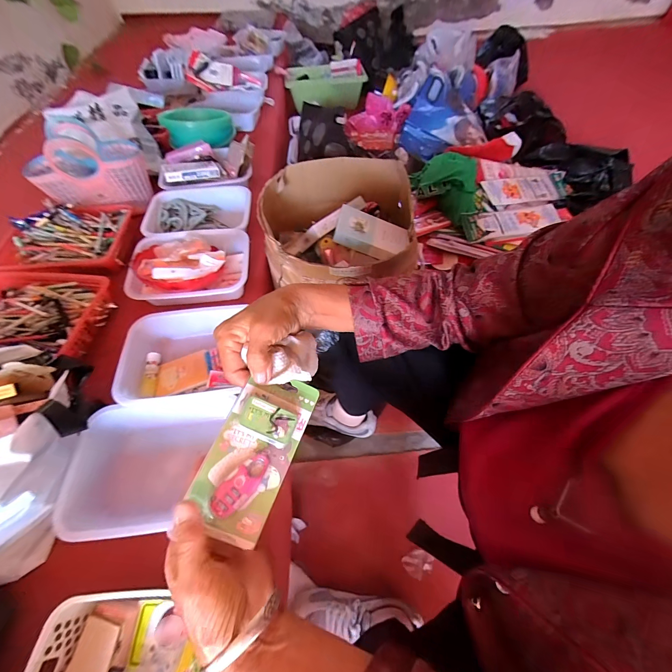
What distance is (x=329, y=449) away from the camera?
29.03 inches

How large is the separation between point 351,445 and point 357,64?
1.853 metres

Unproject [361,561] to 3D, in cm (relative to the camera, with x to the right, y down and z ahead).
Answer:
(5.4, 47.2, 61.1)

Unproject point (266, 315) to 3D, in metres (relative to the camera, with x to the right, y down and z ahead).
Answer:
(-0.066, -0.019, 0.275)

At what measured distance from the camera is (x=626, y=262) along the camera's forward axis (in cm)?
15.5

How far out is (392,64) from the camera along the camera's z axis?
1752 millimetres

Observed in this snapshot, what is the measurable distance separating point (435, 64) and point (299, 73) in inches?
29.11

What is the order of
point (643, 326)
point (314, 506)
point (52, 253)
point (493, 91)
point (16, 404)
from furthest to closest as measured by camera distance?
point (493, 91), point (52, 253), point (314, 506), point (16, 404), point (643, 326)

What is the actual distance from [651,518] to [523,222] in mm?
959

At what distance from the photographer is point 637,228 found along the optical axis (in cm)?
15.3

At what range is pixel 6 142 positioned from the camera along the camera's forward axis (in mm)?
1275

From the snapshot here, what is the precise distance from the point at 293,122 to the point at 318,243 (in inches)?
40.70

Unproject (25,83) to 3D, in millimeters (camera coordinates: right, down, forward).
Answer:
(-1512, -1231, 1421)

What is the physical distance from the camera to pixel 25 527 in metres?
0.445

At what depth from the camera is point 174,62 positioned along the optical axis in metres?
1.358

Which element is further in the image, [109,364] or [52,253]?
[52,253]

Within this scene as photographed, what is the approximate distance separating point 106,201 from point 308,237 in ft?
2.095

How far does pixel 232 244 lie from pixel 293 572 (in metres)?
0.791

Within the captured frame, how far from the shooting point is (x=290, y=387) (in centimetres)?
28.4

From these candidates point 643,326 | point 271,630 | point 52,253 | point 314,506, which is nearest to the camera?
point 643,326

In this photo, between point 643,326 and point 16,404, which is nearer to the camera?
point 643,326

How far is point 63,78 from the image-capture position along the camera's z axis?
1.644 m

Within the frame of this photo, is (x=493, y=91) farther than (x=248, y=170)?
Yes
